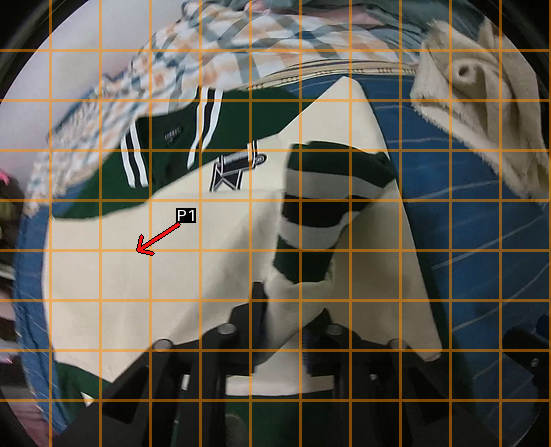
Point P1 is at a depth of 16 cm.
